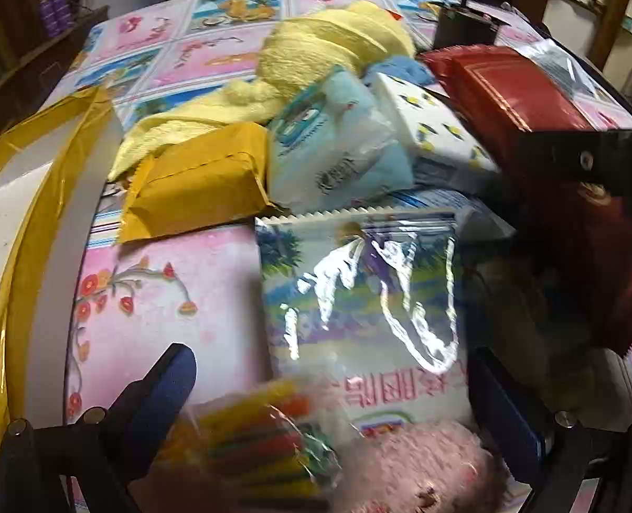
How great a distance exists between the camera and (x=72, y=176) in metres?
0.123

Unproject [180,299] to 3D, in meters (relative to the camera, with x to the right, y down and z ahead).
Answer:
(-0.057, 0.018, 0.126)

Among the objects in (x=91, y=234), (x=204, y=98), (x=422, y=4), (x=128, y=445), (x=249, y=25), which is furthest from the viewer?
(x=422, y=4)

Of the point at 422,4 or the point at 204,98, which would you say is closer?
the point at 204,98

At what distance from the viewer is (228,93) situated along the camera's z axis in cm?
17.3

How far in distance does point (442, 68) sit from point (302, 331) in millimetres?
132

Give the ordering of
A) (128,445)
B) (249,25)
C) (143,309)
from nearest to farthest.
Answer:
(128,445), (143,309), (249,25)

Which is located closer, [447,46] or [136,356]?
[136,356]

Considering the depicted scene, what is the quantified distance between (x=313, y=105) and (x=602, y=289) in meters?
0.145

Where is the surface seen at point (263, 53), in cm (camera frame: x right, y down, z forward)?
(-3.3, -12.1, 16.4)

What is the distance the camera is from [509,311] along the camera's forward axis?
11.9 cm

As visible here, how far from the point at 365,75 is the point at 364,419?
0.643 ft

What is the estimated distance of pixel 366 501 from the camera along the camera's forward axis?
0.204 feet

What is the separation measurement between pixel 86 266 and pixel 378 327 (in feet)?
0.471

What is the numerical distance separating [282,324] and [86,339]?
0.098 m

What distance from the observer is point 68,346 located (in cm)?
11.3

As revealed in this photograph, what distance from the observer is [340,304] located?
0.094 m

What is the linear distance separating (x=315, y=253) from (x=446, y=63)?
0.112 metres

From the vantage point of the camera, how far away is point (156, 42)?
0.304 m

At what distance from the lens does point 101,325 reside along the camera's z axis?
119 mm

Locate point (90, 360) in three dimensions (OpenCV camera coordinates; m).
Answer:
(-0.098, 0.044, 0.110)

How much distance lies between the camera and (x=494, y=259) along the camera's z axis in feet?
0.434
